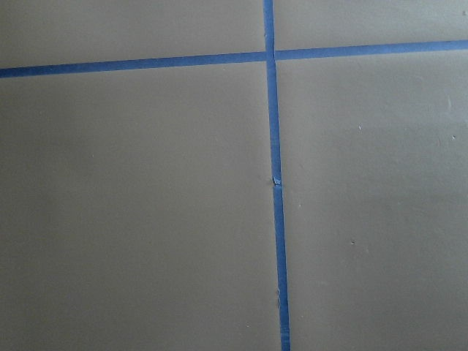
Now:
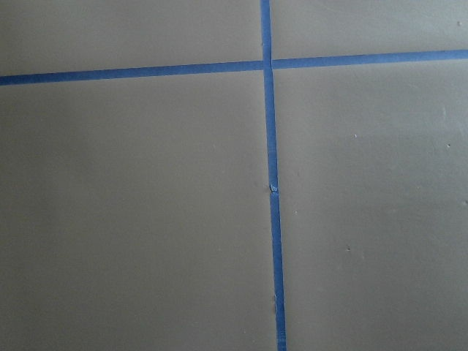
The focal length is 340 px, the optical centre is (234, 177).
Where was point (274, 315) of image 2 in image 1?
[278, 309]
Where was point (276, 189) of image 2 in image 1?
[280, 181]
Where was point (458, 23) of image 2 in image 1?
[464, 12]
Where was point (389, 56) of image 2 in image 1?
[394, 47]
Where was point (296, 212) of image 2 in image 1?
[300, 205]
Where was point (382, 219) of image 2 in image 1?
[387, 212]
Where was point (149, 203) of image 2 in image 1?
[151, 197]
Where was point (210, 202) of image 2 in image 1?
[212, 196]
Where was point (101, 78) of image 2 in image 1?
[101, 70]
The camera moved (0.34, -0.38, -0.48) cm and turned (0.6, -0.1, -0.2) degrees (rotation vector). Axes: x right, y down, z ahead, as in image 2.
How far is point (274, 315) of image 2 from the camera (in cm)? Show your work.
Same point in image 1: (278, 309)
Lens distortion: small
With the camera's turn undone = (278, 309) rotated by (-0.6, 0.1, 0.2) degrees = (278, 313)
Shift in x = 278 - 274 = 4 px, too small to triangulate
Depth ≈ 37.4 cm
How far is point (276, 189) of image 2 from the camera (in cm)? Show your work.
Same point in image 1: (280, 181)
Lens distortion: small
With the camera's turn undone = (280, 181) rotated by (-0.6, 0.1, 0.2) degrees = (281, 185)
Shift in x = 281 - 276 = 5 px, too small to triangulate
Depth ≈ 37.0 cm
